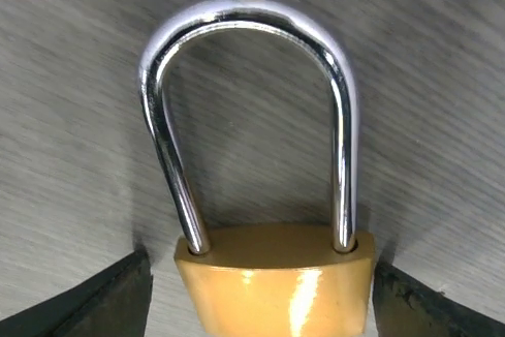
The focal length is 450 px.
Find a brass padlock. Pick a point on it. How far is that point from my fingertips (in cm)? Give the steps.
Where the fingertips would meet: at (262, 273), depth ≈ 14.9 cm
Brass padlock: at (276, 276), depth ≈ 12.2 cm
Ahead = object depth - fingertip depth = 12.2 - 14.9 = -2.7 cm
Right of the fingertips ≈ 0.4 cm
Down from the fingertips ≈ -0.3 cm
Distance = √(ahead² + right² + down²) = √((-2.7)² + 0.4² + (-0.3)²) = 2.7 cm
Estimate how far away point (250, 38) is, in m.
0.09
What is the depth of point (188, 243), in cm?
12.5
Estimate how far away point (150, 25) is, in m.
0.09
